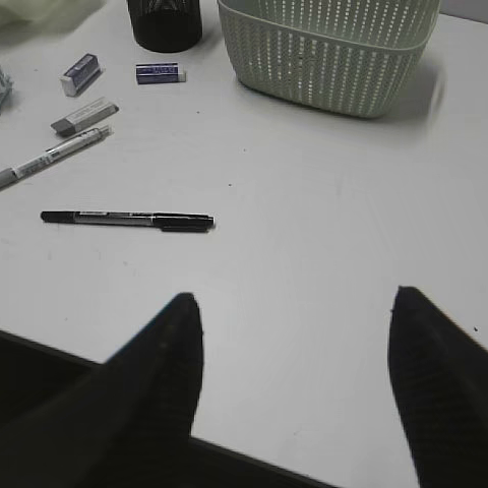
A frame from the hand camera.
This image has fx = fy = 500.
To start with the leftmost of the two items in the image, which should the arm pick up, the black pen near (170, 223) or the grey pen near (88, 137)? the grey pen
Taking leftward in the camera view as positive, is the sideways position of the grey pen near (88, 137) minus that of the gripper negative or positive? positive
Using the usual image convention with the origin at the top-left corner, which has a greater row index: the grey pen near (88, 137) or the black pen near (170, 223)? the black pen
